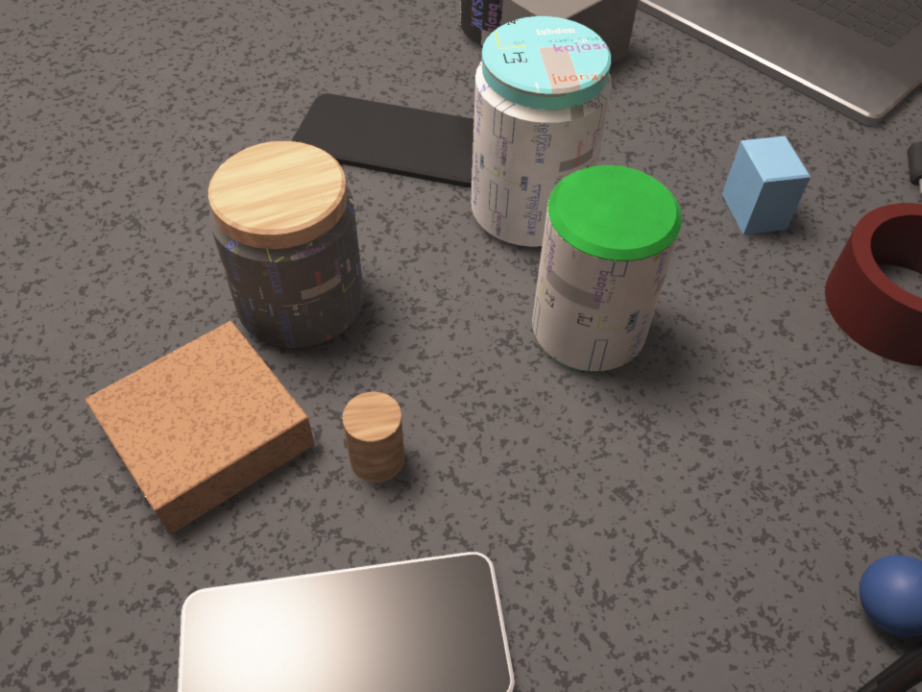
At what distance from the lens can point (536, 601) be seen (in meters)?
0.443

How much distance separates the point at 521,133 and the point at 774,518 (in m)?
0.268

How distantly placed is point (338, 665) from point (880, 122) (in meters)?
0.585

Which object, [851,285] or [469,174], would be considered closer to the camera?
[851,285]

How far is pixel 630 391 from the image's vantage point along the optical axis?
20.62 inches

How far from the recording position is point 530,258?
1.935 feet

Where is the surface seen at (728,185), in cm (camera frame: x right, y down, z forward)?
(19.5, -11.7, 61.8)

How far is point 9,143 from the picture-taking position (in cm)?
65.2

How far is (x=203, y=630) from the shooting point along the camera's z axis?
0.422 metres

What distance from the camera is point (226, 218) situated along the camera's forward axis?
461 mm

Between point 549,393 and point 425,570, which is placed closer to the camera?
point 425,570

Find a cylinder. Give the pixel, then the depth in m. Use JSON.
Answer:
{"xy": [374, 436], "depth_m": 0.447}

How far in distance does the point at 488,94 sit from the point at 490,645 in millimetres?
316

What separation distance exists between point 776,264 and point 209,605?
0.427 metres

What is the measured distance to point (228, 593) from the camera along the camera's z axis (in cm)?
43.4

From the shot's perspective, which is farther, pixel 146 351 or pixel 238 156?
pixel 146 351

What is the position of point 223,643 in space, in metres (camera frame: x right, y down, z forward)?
(-0.118, 0.147, 0.419)

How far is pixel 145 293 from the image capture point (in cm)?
56.4
